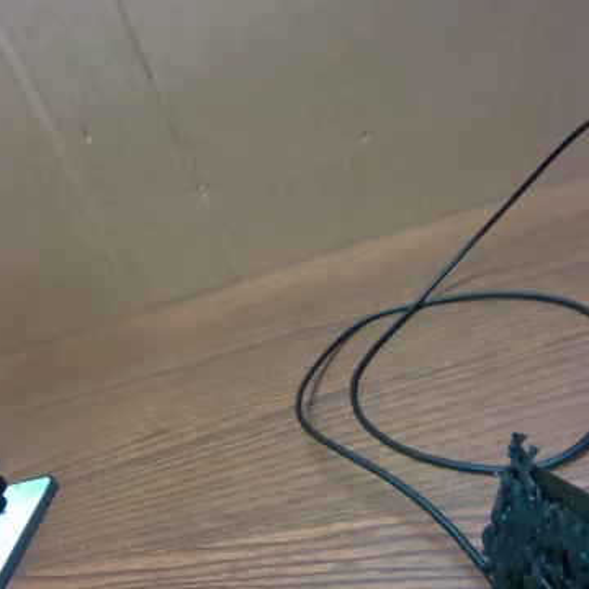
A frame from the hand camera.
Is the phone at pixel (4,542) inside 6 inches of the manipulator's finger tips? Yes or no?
no

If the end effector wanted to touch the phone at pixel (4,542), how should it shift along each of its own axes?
left by 7.0 inches, then down by 10.1 inches, then forward by 8.0 inches

